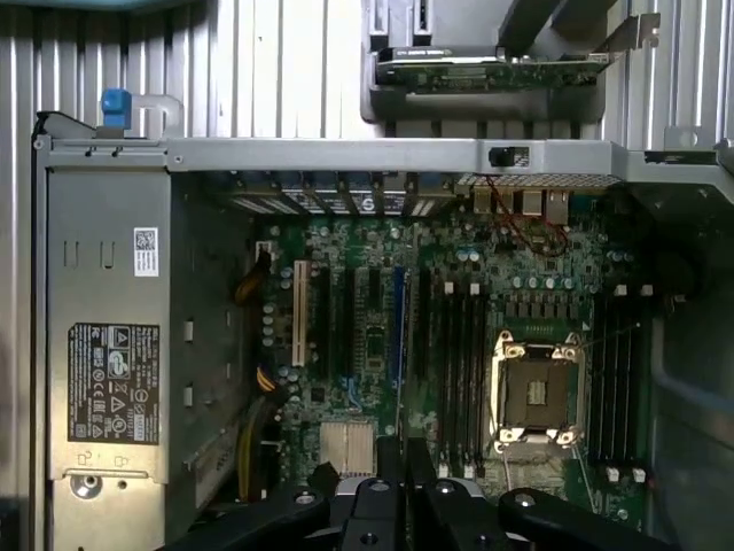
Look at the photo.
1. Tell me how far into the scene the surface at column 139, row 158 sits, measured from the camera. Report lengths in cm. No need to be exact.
The camera sees the surface at column 139, row 158 at a depth of 23 cm.
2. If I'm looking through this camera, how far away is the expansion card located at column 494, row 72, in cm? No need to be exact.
From the lens, the expansion card located at column 494, row 72 is about 32 cm away.
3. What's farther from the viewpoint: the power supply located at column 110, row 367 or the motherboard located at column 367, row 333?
Checking the power supply located at column 110, row 367 against the motherboard located at column 367, row 333, the farther from the camera turns out to be the motherboard.
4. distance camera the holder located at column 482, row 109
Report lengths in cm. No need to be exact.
The estimated depth of the holder located at column 482, row 109 from the camera is 39 cm.
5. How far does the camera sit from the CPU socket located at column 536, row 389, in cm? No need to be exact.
Along the camera's viewing axis, the CPU socket located at column 536, row 389 is 37 cm out.
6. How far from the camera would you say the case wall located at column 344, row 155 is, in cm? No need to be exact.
Measured from the camera, the case wall located at column 344, row 155 is 23 cm away.
